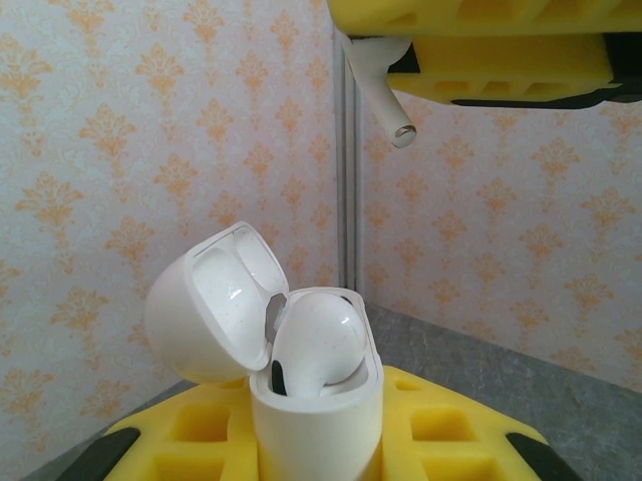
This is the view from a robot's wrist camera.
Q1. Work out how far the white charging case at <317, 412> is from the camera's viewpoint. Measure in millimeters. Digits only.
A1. 51

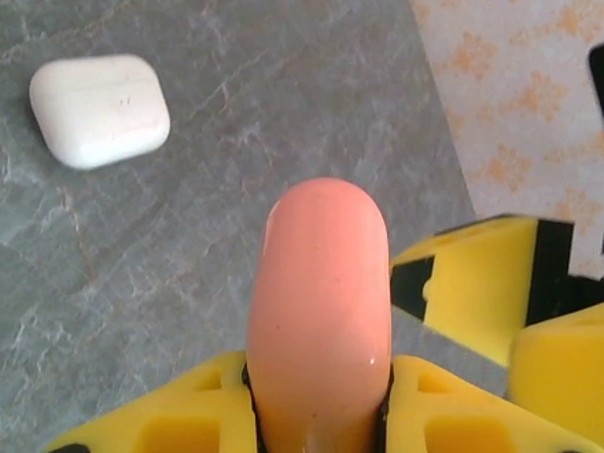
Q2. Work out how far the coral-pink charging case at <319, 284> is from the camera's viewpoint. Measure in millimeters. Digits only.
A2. 73

